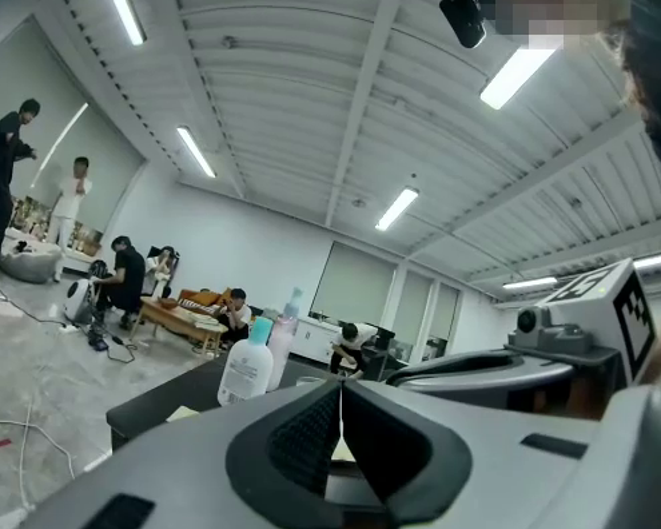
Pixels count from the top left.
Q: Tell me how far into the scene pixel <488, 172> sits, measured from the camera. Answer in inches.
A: 72.7in.
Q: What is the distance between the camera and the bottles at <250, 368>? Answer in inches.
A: 8.3in.
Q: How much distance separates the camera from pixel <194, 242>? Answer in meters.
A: 3.807m.
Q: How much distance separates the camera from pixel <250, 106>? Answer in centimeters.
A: 203.9cm.
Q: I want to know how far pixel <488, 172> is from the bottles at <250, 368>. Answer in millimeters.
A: 2739mm.
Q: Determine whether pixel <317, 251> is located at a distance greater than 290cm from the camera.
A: Yes.
